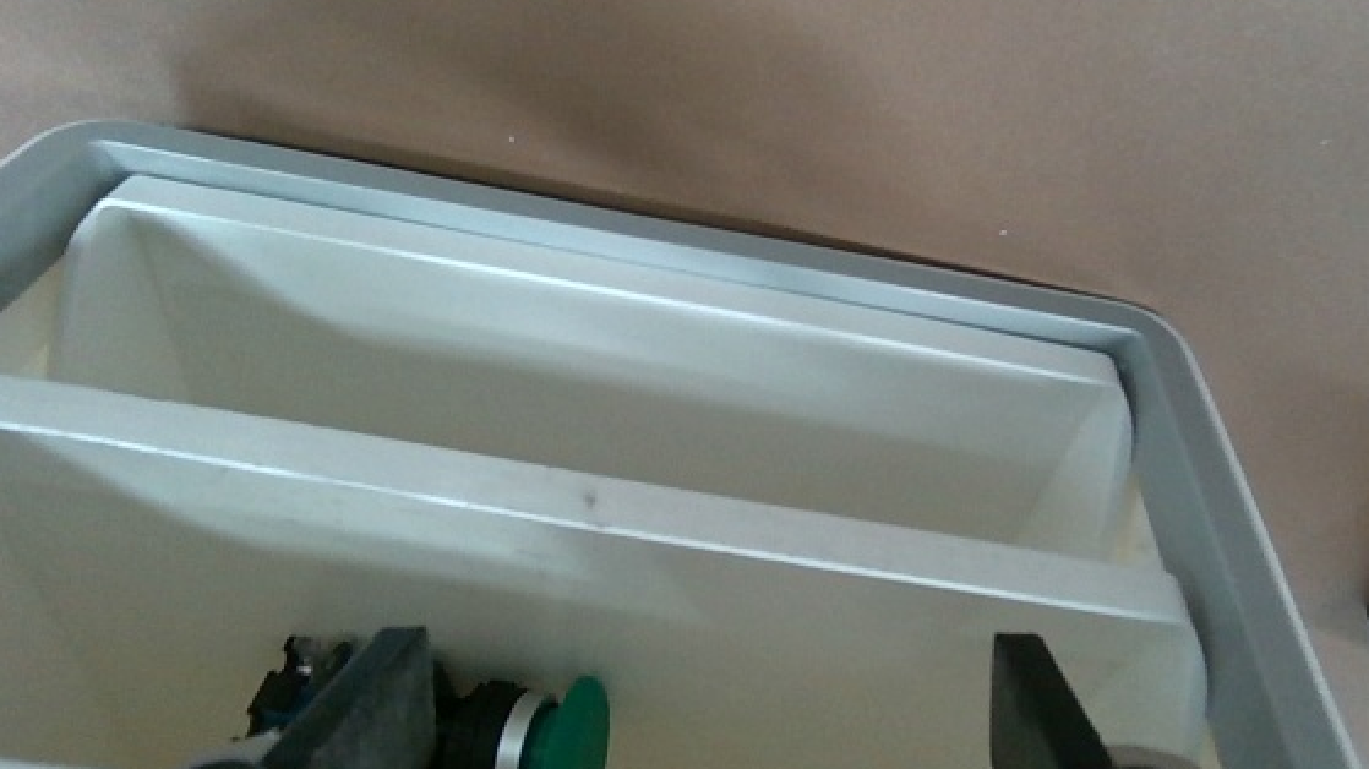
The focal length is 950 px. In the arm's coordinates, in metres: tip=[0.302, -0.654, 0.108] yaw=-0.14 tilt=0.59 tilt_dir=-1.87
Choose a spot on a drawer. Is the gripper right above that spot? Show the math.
Drawer: at (618, 513)
Spot straight below the gripper: (712, 685)
Error right in the image: about -0.022 m
Error up in the image: about 0.012 m
Image right, in the arm's axes = (cos(yaw), sin(yaw)) = (cos(-0.14), sin(-0.14)) = (0.990, -0.140)
Image up, in the arm's axes = (-sin(yaw), cos(yaw)) = (0.140, 0.990)
Move = error right * image right + error up * image up = -0.022 * (0.990, -0.140) + 0.012 * (0.140, 0.990) = (-0.020, 0.015) m
Goal = tip + move = (0.302, -0.654) + (-0.020, 0.015) = (0.282, -0.639) m
Length of the move = sqrt((-0.020)^2 + 0.015^2) = 0.025 m
Lined up (within 0.02 m)? 0.025 >= 0.02, so no
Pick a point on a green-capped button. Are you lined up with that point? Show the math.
Green-capped button: at (542, 755)
Spot straight below the gripper: (712, 685)
Error right in the image: about -0.042 m
Error up in the image: about -0.050 m
Image right, in the arm's axes = (cos(yaw), sin(yaw)) = (cos(-0.14), sin(-0.14)) = (0.990, -0.140)
Image up, in the arm's axes = (-sin(yaw), cos(yaw)) = (0.140, 0.990)
Move = error right * image right + error up * image up = -0.042 * (0.990, -0.140) + (-0.050) * (0.140, 0.990) = (-0.049, -0.044) m
Goal = tip + move = (0.302, -0.654) + (-0.049, -0.044) = (0.253, -0.698) m
Length of the move = sqrt((-0.049)^2 + (-0.044)^2) = 0.066 m
Lined up (within 0.02 m)? 0.066 >= 0.02, so no
